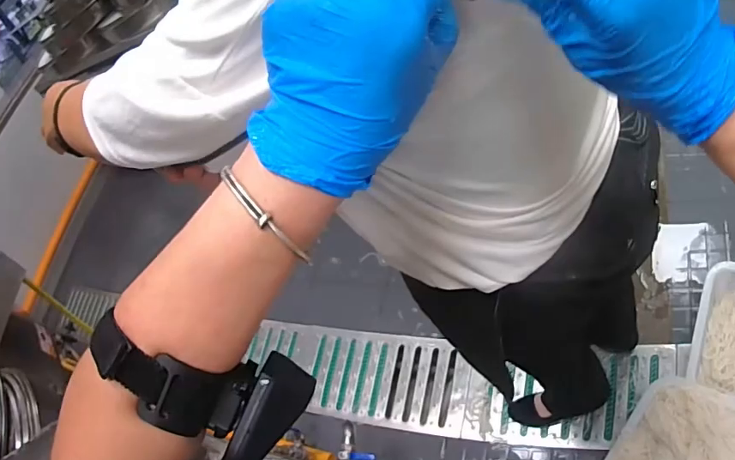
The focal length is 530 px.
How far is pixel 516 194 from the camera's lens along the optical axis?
17.00 inches

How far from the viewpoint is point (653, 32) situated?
176mm

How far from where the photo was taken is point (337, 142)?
0.708 feet

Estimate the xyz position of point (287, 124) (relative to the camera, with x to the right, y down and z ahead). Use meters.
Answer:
(-0.035, -0.044, 0.220)

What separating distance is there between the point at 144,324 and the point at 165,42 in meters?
0.188

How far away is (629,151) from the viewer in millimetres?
481

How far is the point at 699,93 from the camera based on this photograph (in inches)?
7.48

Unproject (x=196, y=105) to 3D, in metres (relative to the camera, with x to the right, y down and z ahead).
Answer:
(-0.106, -0.072, 0.305)

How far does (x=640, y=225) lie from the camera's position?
52.1 cm

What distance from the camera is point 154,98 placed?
1.050 ft

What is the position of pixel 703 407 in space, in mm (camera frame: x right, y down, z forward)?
(727, 427, 966)

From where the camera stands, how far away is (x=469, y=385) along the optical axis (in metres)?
1.442

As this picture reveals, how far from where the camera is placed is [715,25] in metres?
0.182
